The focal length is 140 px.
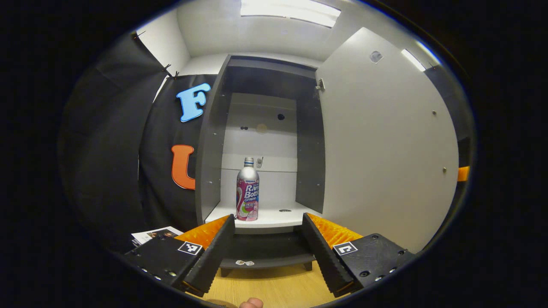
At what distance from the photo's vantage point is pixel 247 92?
23.88 inches

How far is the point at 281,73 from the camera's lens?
43.2 centimetres

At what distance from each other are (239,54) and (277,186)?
65.0 centimetres

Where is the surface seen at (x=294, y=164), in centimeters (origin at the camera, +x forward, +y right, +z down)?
(61.4, 9.6, 4.7)

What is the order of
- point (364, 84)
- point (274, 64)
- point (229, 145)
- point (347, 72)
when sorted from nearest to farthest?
point (364, 84) < point (347, 72) < point (274, 64) < point (229, 145)

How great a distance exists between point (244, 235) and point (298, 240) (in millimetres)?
241

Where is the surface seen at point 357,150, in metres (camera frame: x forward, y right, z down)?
(0.258, 0.184, -0.011)

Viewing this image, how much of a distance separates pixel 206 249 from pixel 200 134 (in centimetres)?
29.4

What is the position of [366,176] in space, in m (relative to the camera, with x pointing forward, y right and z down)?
(0.225, 0.186, 0.049)

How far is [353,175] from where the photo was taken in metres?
0.263

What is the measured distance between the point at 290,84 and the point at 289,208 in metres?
0.578

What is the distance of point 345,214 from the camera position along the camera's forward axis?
263mm

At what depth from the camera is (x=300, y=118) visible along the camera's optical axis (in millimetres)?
605

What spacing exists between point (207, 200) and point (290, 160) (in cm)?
40.2

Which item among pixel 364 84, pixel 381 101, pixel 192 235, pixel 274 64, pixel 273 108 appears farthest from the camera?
pixel 273 108

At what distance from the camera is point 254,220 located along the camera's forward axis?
328mm

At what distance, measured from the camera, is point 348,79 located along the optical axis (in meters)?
0.264

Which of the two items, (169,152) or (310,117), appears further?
(169,152)

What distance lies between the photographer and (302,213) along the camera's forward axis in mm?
399

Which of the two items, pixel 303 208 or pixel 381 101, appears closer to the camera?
pixel 381 101

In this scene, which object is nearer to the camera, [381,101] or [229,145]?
[381,101]

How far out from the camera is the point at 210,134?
0.342 metres

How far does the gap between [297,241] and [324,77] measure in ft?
2.402
